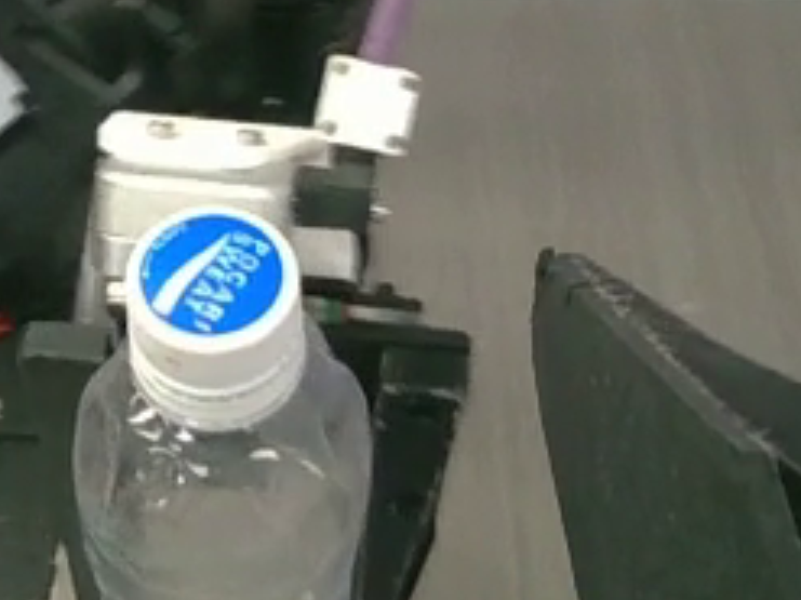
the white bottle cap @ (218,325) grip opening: 3 centimetres
